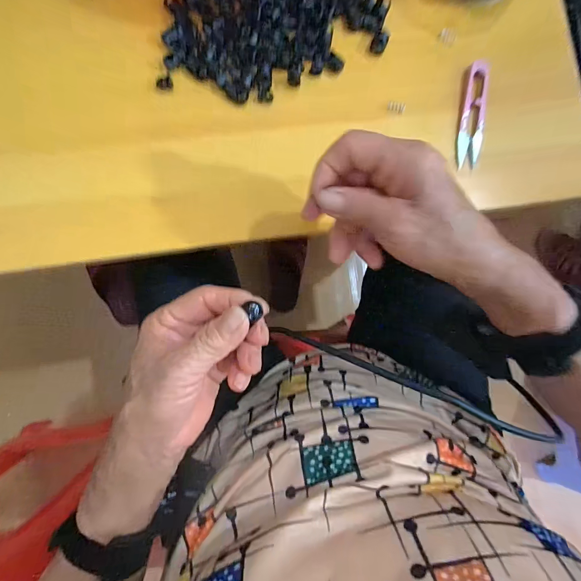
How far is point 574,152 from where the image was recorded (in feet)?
1.152

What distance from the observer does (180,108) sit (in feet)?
1.002

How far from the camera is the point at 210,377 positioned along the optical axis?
9.67 inches

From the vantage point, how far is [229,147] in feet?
1.013

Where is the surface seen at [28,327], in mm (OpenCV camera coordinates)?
(-608, 85, 793)

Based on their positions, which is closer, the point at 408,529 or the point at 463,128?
the point at 408,529

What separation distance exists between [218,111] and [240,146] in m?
0.036

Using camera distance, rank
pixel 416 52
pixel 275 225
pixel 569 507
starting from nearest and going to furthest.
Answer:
pixel 275 225 < pixel 416 52 < pixel 569 507

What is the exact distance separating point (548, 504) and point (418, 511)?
0.889m

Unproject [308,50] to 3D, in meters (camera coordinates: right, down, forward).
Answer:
(0.016, -0.221, 0.308)

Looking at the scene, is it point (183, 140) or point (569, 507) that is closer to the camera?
point (183, 140)

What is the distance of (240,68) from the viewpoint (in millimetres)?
303

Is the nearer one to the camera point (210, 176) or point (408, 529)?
point (408, 529)

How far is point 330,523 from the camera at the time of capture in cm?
20.1

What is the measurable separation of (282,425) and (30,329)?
0.789m

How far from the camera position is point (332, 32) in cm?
31.5

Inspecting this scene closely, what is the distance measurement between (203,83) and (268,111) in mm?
62

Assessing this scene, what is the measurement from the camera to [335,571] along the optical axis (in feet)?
0.588

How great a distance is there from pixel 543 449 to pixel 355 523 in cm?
85.2

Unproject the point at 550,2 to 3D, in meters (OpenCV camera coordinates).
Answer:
(0.277, -0.307, 0.354)

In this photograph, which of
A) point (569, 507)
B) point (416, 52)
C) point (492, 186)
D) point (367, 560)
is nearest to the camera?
point (367, 560)

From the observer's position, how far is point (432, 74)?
0.326 meters

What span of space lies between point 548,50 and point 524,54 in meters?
0.025
